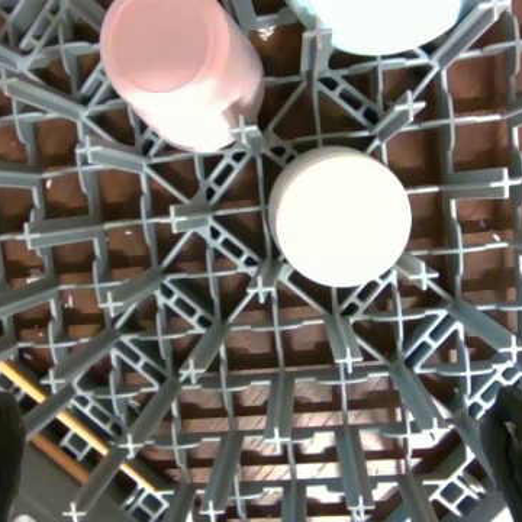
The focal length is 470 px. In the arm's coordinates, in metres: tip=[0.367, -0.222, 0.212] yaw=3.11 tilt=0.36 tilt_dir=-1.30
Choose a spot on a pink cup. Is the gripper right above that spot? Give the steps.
Pink cup: pixel (181, 60)
Where the gripper would land: (284, 286)
Gap right in the picture ≈ -0.039 m
Gap up in the picture ≈ 0.108 m
Picture right, in the arm's axes = (cos(yaw), sin(yaw)) = (cos(3.11), sin(3.11)) = (-1.000, 0.032)
Picture up, in the arm's axes = (-sin(yaw), cos(yaw)) = (-0.032, -1.000)
Move = gap right * picture right + gap up * picture up = -0.039 * (-1.000, 0.032) + 0.108 * (-0.032, -1.000) = (0.036, -0.109) m
Target = tip + move = (0.367, -0.222) + (0.036, -0.109) = (0.403, -0.331) m
Distance to move = sqrt(0.036^2 + (-0.109)^2) = 0.115 m
Lined up (within 0.02 m)? 0.115 >= 0.02, so no
